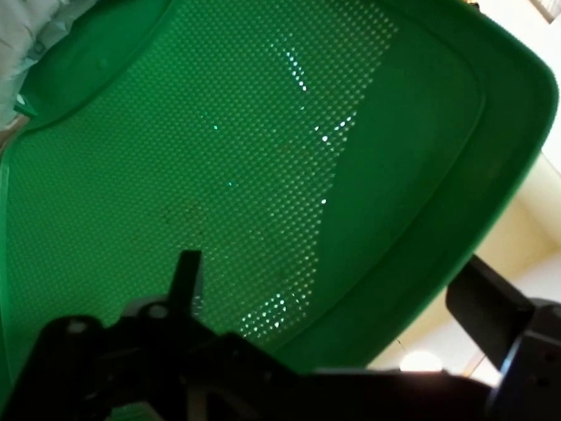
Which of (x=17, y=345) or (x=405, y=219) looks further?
(x=17, y=345)

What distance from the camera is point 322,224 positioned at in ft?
0.684

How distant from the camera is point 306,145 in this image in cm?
22.0

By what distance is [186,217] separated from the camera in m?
0.228

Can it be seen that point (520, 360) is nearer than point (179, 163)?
Yes

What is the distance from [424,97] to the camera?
204 millimetres

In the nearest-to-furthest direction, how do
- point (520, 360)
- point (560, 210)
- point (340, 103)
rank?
point (520, 360) → point (340, 103) → point (560, 210)

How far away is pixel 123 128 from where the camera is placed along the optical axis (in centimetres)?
24.7

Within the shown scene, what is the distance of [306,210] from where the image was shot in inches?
8.35

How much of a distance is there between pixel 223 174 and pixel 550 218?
459.0 centimetres

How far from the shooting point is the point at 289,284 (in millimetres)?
207

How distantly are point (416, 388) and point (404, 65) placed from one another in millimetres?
157

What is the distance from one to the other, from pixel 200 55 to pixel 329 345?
0.162 meters

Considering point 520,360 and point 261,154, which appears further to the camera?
point 261,154

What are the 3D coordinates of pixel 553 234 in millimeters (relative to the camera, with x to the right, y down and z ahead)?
(2391, 211, 4282)

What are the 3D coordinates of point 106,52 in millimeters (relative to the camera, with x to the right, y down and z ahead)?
(-99, -90, 253)

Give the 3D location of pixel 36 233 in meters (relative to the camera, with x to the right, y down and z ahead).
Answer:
(-0.138, 0.013, 0.248)

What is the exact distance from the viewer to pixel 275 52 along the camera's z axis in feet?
0.771

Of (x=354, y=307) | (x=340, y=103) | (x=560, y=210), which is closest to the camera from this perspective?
(x=354, y=307)

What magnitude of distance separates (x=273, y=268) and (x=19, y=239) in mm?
151

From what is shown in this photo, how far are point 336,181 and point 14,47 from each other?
176 millimetres

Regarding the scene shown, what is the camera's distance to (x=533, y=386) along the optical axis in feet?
0.283

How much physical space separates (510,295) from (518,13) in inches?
124.81
